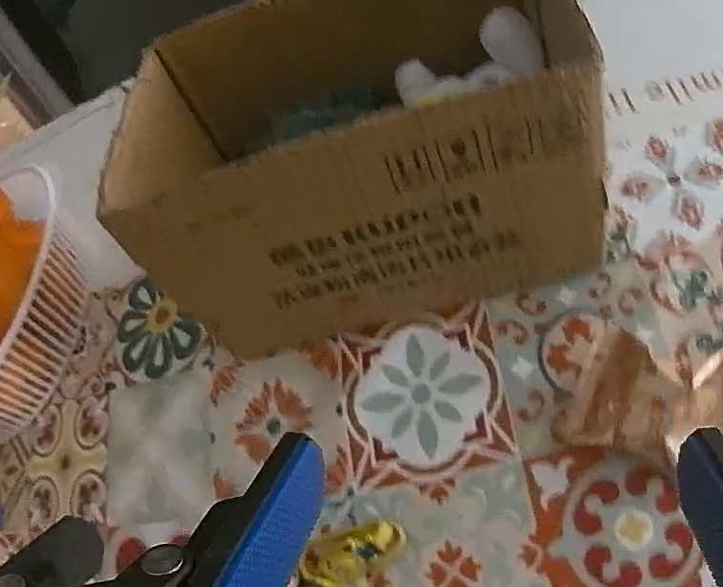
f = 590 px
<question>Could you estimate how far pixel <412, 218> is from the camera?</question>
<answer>10.5 in.</answer>
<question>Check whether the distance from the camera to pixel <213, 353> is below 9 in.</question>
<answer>No.</answer>
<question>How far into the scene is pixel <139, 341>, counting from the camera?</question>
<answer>16.6 in.</answer>
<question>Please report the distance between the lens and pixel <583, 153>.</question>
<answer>9.3 in.</answer>
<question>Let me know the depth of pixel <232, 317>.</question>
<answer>12.8 in.</answer>
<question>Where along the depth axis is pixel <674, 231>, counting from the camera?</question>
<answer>12.4 in.</answer>
